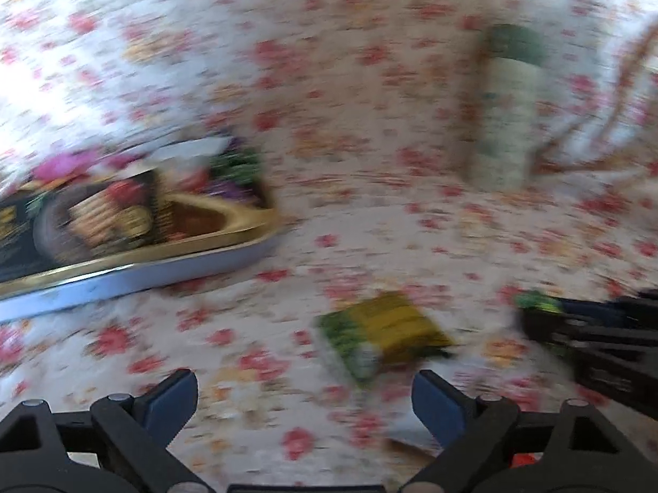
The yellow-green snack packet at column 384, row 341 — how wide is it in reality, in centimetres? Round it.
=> about 6 centimetres
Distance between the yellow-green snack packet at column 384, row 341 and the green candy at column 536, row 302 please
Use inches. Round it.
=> about 4 inches
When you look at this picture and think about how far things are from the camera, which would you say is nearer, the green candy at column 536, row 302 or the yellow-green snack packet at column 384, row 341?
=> the yellow-green snack packet
